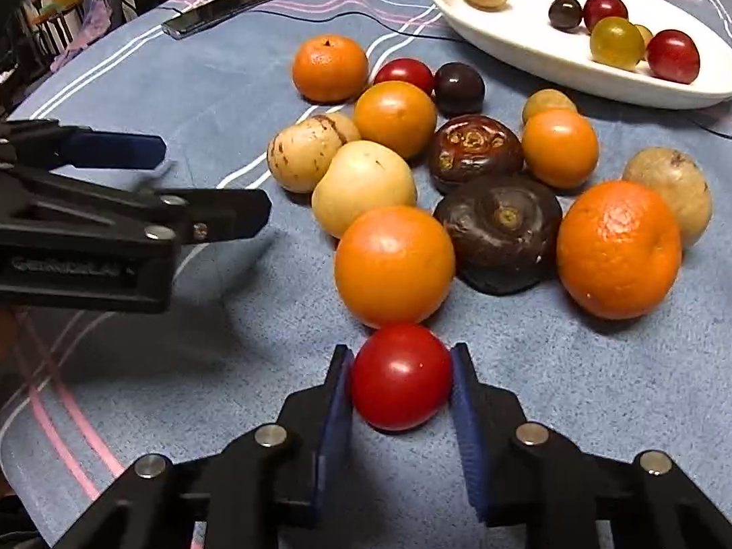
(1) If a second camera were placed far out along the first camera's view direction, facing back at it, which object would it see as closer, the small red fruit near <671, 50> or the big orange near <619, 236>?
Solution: the small red fruit
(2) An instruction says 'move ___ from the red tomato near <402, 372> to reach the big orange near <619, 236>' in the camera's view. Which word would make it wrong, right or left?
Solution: left
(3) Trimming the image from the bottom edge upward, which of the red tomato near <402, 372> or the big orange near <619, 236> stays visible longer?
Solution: the big orange
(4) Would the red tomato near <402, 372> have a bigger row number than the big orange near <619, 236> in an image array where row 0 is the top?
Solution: yes
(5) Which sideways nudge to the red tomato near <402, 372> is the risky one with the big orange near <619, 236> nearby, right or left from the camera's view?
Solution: right
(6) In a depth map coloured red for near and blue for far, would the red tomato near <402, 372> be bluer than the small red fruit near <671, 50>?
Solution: no
